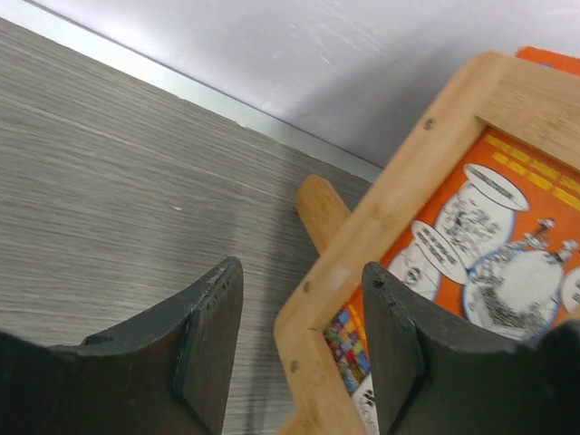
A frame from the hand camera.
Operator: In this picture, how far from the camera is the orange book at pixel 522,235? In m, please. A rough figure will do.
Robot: 0.15
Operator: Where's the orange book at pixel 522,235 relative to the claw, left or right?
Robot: right
